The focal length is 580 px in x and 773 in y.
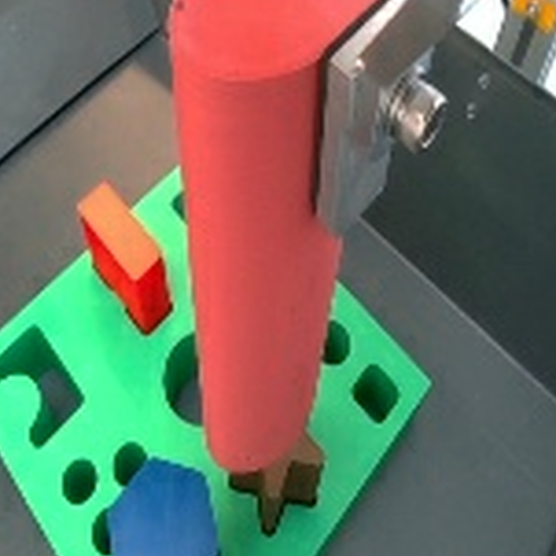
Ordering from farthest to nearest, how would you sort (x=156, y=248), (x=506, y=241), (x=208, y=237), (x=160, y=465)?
(x=506, y=241)
(x=156, y=248)
(x=160, y=465)
(x=208, y=237)

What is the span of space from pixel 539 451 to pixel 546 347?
5.8 cm

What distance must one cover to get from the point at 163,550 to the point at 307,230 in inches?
6.00

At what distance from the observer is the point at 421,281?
489mm

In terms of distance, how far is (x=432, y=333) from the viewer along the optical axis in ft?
1.544

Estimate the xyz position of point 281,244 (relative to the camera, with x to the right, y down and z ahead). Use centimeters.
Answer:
(0.1, -0.6, 14.3)

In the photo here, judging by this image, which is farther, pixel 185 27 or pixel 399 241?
pixel 399 241

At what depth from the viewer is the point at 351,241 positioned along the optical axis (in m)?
0.502

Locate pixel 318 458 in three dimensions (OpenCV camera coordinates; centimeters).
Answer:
(2.2, 7.4, 32.0)

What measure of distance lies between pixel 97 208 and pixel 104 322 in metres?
0.063

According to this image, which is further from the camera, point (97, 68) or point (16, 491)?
point (97, 68)

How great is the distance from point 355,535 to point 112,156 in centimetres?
32.4

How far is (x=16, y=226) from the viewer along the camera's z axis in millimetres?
488

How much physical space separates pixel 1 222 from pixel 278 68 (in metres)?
0.447

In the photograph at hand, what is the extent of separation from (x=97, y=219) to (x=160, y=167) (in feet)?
0.514

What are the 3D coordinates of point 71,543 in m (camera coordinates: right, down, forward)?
(-0.123, 0.118, 0.341)

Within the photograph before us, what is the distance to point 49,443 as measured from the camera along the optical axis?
0.365 metres

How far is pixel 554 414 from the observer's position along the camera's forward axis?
44.8 cm

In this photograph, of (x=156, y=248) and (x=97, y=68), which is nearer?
(x=156, y=248)

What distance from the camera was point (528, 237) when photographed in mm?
423

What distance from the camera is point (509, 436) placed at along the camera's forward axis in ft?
1.441

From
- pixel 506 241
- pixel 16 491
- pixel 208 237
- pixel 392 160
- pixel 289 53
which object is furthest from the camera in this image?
pixel 392 160

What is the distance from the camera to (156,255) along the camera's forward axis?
365 millimetres
